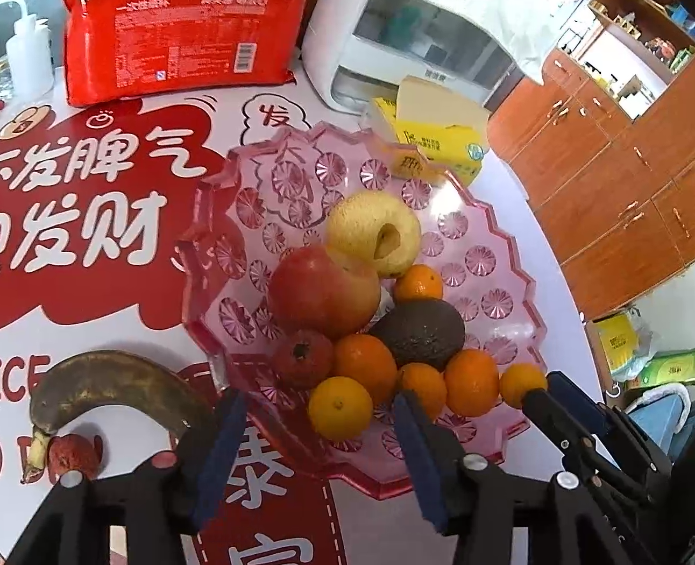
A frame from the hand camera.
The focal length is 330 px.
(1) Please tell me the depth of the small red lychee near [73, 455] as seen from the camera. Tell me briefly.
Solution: The small red lychee near [73, 455] has a depth from the camera of 4.5 in.
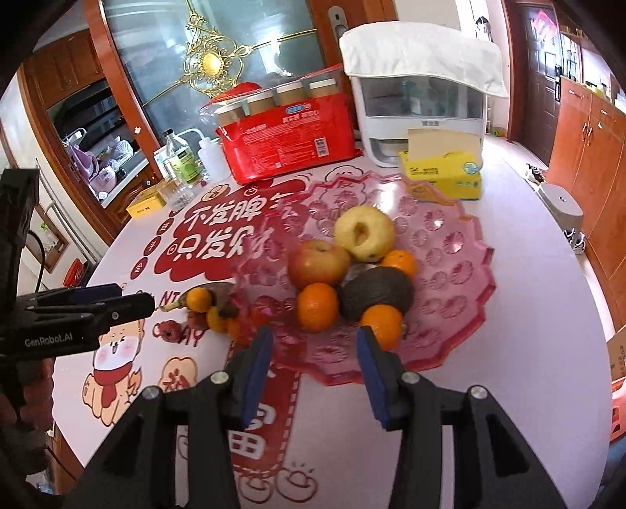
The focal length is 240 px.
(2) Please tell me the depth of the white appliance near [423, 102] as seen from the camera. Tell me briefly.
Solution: The white appliance near [423, 102] has a depth from the camera of 12.3 in.
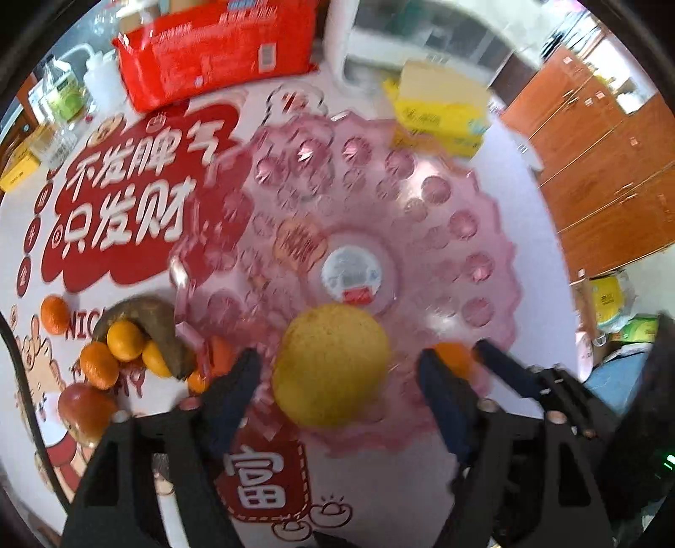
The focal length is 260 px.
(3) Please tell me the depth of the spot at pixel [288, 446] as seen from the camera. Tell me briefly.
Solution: The spot at pixel [288, 446] has a depth from the camera of 7.6 in.
